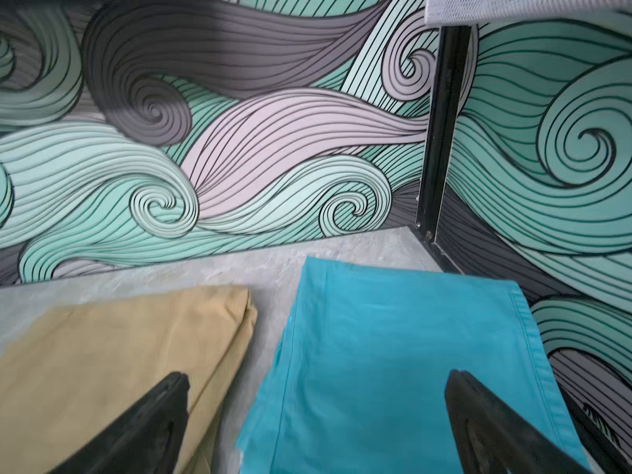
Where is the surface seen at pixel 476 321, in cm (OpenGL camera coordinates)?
(16.5, -8.1, -28.0)

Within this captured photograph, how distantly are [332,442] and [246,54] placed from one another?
44.3 cm

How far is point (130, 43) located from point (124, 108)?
8.2cm

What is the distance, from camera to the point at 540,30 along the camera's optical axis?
10.57 inches

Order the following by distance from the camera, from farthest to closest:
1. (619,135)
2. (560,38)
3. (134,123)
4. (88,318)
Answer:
(134,123) > (88,318) > (560,38) > (619,135)

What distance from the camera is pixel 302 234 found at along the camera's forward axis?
0.53m

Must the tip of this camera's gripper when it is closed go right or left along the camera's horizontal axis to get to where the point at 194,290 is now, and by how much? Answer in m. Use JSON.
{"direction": "left", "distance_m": 0.172}

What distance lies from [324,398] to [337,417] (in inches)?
0.68

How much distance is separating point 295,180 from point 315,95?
13.4 cm

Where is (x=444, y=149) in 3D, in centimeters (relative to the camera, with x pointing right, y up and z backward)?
(20.4, 13.2, -43.1)

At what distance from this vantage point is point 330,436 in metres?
0.20

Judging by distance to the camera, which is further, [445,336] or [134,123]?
[134,123]

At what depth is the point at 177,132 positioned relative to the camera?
41.2 cm

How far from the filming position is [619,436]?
0.26 metres

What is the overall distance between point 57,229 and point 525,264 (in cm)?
71.1

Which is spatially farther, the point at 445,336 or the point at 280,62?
the point at 280,62

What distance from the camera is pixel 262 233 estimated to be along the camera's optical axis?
51.8 centimetres

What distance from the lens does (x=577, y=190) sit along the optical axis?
0.26m

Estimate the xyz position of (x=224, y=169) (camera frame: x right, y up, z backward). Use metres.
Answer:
(-0.159, 0.109, -0.453)

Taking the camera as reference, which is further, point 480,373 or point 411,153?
point 411,153

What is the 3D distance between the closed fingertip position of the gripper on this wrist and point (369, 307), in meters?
0.21

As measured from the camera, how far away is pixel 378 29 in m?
0.39

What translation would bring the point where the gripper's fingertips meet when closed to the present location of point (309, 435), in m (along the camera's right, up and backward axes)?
(-0.003, -0.087, -0.103)

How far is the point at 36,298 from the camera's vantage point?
0.40 metres

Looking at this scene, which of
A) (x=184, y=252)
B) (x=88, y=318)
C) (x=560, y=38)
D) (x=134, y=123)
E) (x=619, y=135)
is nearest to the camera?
(x=619, y=135)

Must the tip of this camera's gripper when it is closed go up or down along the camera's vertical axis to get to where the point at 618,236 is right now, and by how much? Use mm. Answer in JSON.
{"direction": "up", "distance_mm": 51}

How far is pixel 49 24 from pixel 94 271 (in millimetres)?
341
